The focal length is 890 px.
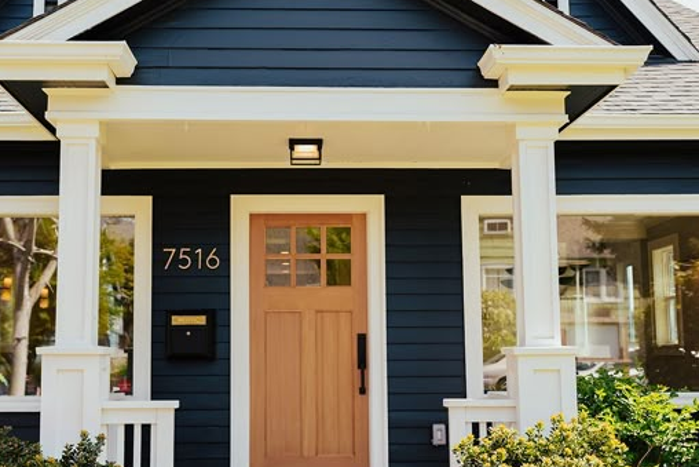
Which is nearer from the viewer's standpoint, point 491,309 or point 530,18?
point 530,18

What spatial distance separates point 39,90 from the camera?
484 centimetres

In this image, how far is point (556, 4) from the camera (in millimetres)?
7650

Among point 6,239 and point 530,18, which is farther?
point 6,239

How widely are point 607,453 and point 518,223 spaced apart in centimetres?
131

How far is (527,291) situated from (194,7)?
96.2 inches

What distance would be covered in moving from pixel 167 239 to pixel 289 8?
6.71ft

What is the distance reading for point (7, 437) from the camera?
177 inches

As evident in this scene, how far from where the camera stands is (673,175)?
6.43 meters

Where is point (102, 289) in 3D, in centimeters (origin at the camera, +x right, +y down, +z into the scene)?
(-177, 40, 629)

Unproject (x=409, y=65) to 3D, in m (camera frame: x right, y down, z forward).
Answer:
(0.34, -0.94, 5.04)

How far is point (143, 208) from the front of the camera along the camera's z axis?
6300 mm

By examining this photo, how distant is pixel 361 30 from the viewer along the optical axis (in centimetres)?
507

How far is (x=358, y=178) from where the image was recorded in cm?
644

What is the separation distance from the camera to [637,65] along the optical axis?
16.0 ft

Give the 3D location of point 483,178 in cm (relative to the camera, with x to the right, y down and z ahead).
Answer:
(97, -40, 649)

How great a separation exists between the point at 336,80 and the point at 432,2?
714mm

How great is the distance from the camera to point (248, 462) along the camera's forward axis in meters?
6.19

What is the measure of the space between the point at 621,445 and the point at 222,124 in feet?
9.06

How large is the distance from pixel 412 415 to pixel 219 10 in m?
3.08

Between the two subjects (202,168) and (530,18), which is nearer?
(530,18)
